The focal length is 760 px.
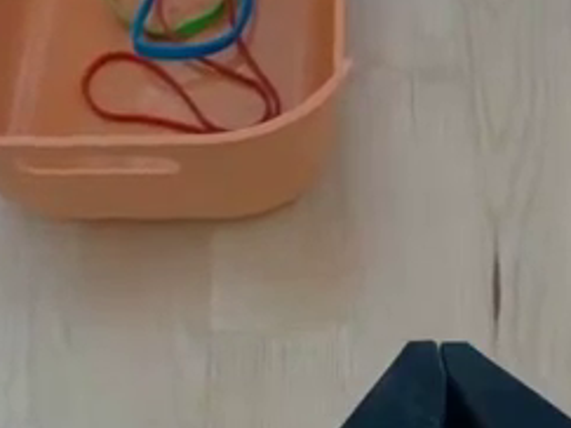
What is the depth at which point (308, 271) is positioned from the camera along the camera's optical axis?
10.25 inches

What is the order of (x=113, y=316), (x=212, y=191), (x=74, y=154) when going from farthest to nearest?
(x=113, y=316) > (x=212, y=191) > (x=74, y=154)

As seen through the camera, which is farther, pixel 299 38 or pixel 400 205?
pixel 299 38

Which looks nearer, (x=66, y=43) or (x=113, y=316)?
(x=113, y=316)

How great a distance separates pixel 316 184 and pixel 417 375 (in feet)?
0.608

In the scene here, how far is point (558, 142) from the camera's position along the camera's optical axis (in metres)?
0.271

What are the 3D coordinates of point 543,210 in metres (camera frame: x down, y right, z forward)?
(-0.001, 0.091, 0.261)

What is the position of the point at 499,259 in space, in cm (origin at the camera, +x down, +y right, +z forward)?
(1.6, 7.3, 25.5)

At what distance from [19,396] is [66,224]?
61 mm

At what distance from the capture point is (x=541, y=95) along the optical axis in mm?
280

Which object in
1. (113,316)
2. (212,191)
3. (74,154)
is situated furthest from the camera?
(113,316)

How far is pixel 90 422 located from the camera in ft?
0.811

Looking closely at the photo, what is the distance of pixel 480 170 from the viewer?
0.884 feet

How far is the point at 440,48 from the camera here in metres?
0.292

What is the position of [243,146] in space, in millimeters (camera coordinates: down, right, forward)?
(-18, -11, 206)

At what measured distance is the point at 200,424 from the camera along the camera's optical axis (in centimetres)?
24.3

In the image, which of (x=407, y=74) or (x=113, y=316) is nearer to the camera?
(x=113, y=316)

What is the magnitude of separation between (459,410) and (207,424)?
172mm

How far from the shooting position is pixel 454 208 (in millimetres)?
265

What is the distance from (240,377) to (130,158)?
3.19 inches

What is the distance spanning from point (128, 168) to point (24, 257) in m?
0.075

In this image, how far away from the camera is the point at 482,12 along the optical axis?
297mm
